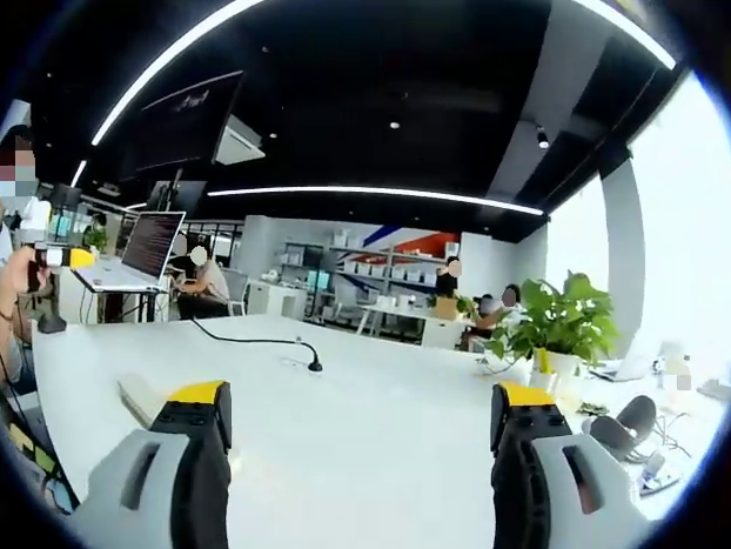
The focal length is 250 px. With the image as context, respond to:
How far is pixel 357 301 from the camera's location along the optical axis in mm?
4816

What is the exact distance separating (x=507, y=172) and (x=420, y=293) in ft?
9.550

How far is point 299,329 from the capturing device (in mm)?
1029

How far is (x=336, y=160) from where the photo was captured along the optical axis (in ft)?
11.795

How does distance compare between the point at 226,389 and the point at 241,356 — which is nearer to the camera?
the point at 226,389

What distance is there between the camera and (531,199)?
3379mm

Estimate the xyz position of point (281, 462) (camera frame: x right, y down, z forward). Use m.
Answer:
(-0.100, 0.226, 0.222)

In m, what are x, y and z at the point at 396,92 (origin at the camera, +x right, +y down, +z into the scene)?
(0.324, -1.856, 2.017)

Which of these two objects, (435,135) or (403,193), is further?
(403,193)

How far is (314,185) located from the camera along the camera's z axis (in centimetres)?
399.3

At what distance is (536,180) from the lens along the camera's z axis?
2.833 m

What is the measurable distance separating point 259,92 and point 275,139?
98.2 cm

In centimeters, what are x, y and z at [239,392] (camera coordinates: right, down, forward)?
(-22.8, 21.4, 37.1)

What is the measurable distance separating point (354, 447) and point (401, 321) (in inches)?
152.67

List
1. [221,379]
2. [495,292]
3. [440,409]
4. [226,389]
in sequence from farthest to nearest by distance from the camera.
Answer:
[495,292], [440,409], [221,379], [226,389]

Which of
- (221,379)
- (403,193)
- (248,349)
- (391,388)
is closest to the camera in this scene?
(221,379)

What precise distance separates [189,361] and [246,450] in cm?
30.9

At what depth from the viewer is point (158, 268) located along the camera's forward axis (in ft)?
1.825

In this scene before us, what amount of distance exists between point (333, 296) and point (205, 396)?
14.967ft

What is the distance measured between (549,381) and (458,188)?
4022 mm

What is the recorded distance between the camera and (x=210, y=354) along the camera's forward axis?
49.7 cm

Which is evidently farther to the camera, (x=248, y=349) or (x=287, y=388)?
(x=248, y=349)

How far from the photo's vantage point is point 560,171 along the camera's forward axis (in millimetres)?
2385
